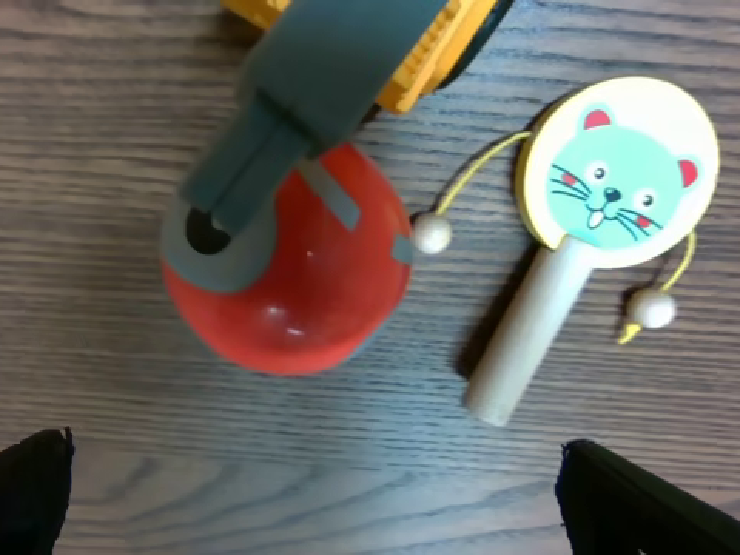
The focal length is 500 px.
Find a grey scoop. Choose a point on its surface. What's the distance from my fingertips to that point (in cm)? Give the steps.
Where the fingertips would meet: pixel (315, 456), depth ≈ 9.5 cm
Grey scoop: pixel (324, 77), depth ≈ 5.5 cm
Forward = object depth − fingertip depth = 5.5 − 9.5 = -4.0 cm
Right of the fingertips ≈ 0.1 cm
Down from the fingertips ≈ -5.6 cm
Straight-line distance = √(forward² + right² + down²) = √((-4.0)² + 0.1² + (-5.6)²) = 6.9 cm
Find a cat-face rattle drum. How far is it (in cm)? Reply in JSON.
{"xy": [609, 184], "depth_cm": 13.2}
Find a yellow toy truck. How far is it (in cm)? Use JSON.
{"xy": [423, 62], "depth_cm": 9.1}
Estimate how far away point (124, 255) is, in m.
0.157
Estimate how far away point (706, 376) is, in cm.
15.8
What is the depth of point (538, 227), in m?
0.136
